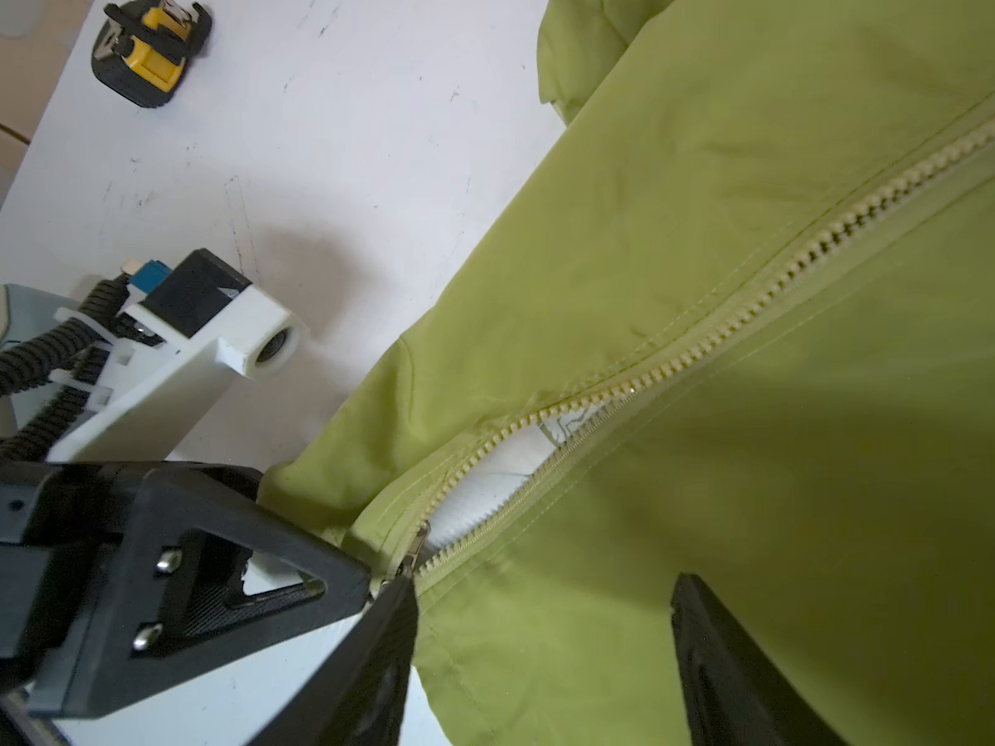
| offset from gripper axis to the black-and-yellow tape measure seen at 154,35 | left by 274 millimeters, then up by 149 millimeters |
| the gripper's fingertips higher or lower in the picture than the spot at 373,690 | higher |
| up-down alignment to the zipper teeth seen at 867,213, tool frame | up by 69 millimeters |
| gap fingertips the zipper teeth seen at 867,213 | 136 millimeters |
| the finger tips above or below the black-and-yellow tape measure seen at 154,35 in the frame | below |
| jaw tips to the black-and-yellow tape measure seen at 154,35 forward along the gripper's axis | 305 millimeters |
